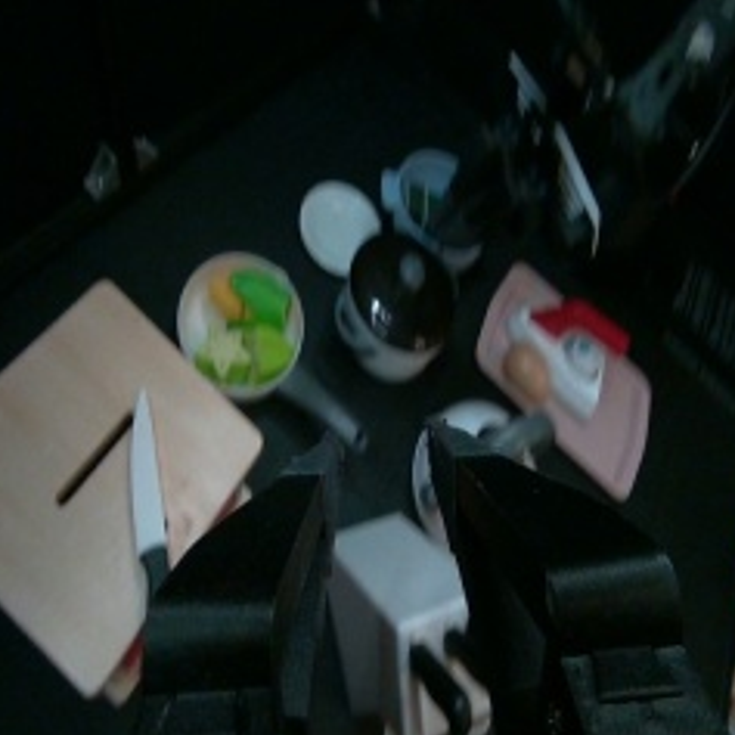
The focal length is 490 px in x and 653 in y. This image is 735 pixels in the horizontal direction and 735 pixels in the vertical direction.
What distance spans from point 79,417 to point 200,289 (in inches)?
6.79

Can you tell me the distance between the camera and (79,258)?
0.475 meters

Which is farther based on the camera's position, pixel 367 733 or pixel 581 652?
pixel 367 733

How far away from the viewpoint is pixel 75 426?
31.3 centimetres

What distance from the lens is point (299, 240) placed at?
55.8cm

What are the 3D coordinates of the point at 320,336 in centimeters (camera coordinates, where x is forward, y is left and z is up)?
(51.6, 4.9, 2.5)

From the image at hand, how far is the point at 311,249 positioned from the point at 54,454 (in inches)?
12.45

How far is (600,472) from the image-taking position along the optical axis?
54.5cm

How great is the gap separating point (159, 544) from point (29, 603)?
71 mm

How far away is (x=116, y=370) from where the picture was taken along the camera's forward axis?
33.5 cm

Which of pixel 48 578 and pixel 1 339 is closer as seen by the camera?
pixel 48 578

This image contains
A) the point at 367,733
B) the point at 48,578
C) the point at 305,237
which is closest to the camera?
the point at 48,578

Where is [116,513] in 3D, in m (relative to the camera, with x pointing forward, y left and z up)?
(0.301, 0.155, -0.068)

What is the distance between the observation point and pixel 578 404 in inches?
22.02

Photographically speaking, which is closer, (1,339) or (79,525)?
(79,525)

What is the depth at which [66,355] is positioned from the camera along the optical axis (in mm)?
329

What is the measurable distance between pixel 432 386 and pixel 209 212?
28.4cm

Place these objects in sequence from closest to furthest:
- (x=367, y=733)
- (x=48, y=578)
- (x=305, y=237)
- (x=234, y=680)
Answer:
(x=234, y=680)
(x=48, y=578)
(x=367, y=733)
(x=305, y=237)

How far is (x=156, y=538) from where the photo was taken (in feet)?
0.955

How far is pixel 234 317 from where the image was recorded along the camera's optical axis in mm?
463

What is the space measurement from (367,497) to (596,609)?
0.396 metres

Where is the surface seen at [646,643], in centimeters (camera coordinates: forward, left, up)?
(7.0, -4.1, -3.1)

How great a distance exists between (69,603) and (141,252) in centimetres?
29.4
